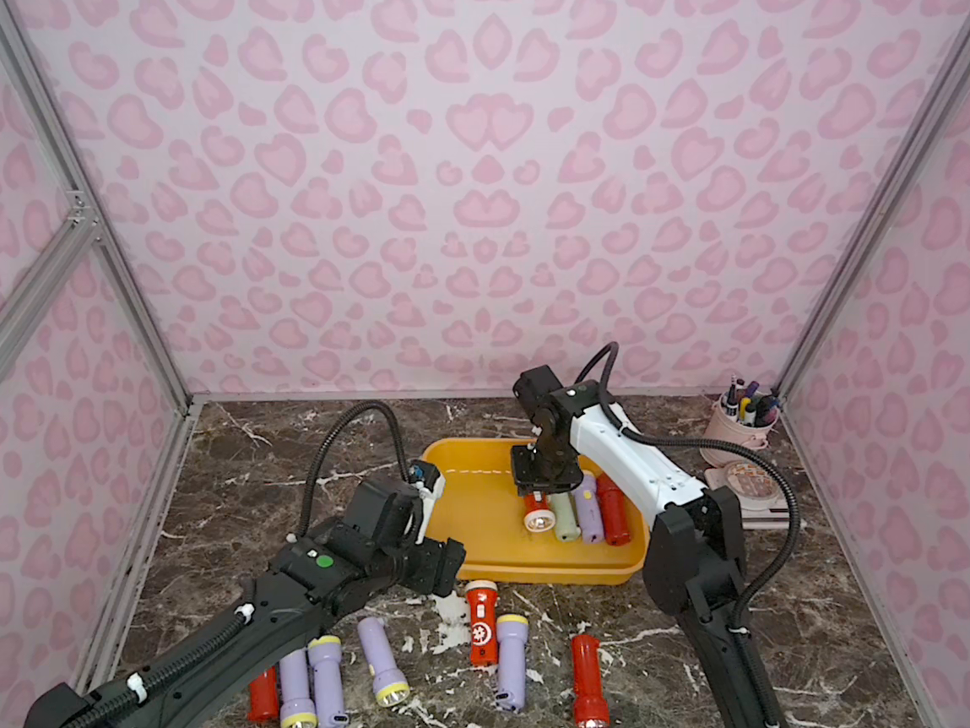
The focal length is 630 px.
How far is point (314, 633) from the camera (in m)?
0.570
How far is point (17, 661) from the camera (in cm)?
83.0
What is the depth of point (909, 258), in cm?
94.8
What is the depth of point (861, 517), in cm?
106.1
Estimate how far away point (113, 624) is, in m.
0.972
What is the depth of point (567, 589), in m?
0.962
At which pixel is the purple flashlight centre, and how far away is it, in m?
(512, 629), 0.894 m
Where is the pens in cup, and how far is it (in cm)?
(744, 403), 102.2 cm
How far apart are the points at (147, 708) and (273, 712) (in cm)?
42.0
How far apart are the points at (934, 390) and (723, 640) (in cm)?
54.9
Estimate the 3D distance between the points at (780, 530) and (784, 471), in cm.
13.0
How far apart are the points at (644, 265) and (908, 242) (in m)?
0.374
